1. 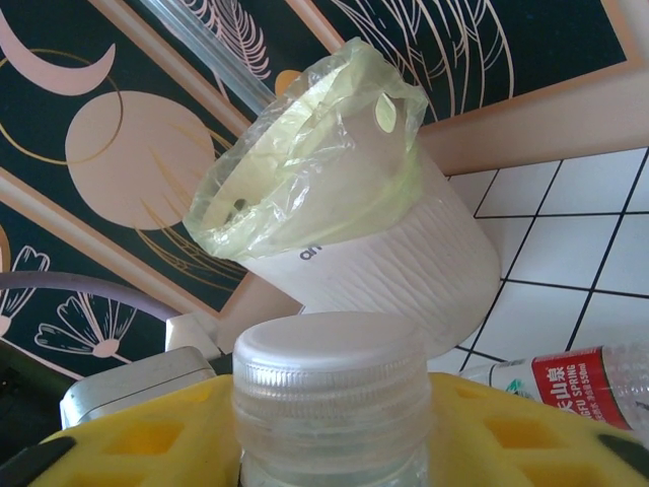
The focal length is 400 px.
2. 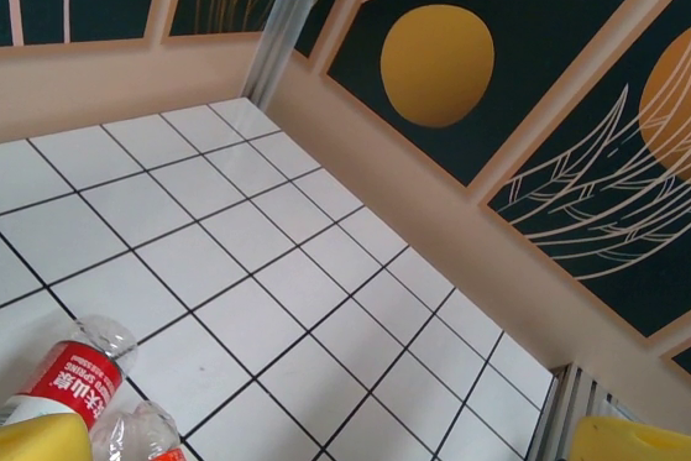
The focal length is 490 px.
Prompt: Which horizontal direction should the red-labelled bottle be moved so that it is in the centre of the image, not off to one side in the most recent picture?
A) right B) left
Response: A) right

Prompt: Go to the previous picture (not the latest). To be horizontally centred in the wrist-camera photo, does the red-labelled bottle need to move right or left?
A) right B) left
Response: B) left

